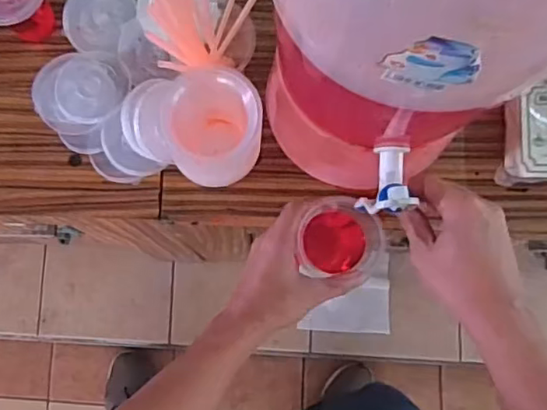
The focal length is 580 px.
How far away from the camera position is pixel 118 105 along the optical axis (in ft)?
2.149

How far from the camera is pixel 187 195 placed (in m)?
0.687

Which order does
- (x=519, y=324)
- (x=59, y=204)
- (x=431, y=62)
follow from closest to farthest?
(x=431, y=62) < (x=519, y=324) < (x=59, y=204)

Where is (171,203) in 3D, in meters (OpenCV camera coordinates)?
(-0.123, -0.002, 0.681)

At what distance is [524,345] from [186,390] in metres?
0.253

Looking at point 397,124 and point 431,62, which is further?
point 397,124

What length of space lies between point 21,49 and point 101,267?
0.621m

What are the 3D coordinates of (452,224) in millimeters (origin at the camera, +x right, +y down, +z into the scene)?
(141, 16, 497)

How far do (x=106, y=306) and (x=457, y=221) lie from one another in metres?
0.919

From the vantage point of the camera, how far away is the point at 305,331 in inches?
47.98

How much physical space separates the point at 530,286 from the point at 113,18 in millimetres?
1046

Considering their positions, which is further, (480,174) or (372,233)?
(480,174)

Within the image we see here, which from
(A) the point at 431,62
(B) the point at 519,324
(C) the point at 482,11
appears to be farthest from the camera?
(B) the point at 519,324

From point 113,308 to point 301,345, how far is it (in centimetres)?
40.9

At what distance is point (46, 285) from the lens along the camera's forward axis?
121.5 cm

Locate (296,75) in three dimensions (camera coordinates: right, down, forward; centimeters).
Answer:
(1.8, -11.8, 54.6)

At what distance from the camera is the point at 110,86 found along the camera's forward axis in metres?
0.662

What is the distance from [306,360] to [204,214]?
28.73 inches

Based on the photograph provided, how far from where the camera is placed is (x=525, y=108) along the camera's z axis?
2.182 feet

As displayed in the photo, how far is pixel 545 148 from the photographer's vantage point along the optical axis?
2.147 ft

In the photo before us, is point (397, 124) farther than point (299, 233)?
No

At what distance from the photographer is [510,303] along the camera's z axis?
469mm

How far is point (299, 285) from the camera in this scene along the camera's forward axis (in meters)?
0.562
